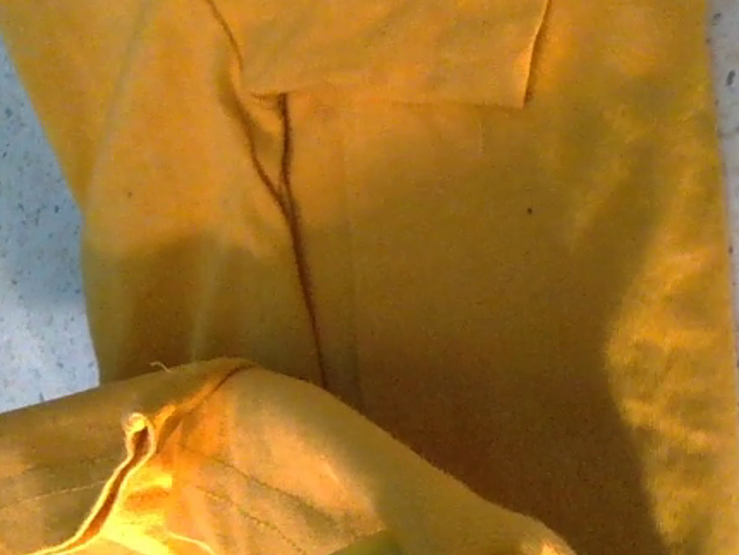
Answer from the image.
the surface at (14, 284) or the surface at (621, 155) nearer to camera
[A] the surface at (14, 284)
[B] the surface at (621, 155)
B
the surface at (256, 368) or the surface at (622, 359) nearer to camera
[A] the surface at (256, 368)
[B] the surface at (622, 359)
B
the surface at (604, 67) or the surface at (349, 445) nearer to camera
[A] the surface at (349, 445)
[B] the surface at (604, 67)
A
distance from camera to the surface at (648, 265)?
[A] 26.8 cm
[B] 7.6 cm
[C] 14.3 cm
C
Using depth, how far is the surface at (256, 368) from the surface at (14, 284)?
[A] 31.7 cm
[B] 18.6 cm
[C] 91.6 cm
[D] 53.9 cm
B
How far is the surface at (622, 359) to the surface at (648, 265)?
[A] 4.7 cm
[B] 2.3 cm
B
